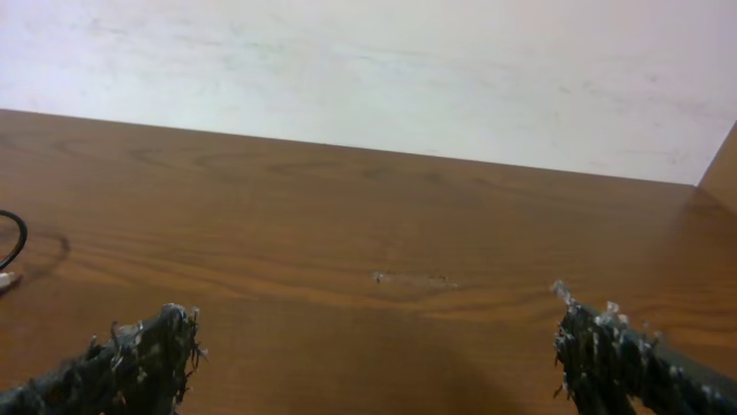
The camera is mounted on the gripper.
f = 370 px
Out of the point at (361, 183) and the point at (207, 392), the one further from the camera is the point at (361, 183).
In this photo, of the point at (363, 20) and the point at (531, 349), the more distant one is the point at (363, 20).
Of the white wall at pixel (369, 69) and the point at (492, 217), the more remote from the camera is the white wall at pixel (369, 69).
The depth gap between the point at (250, 286) and the farther point at (144, 123) is 28.2 centimetres.
The direct distance between the point at (207, 392) and the point at (492, 217) works out to 37.1 centimetres.
distance from the white wall at pixel (369, 69) to the point at (531, 349) is roughly 42.9 centimetres
The real-world distance between the point at (363, 20) and the point at (361, 183) is approximately 23.1 centimetres.
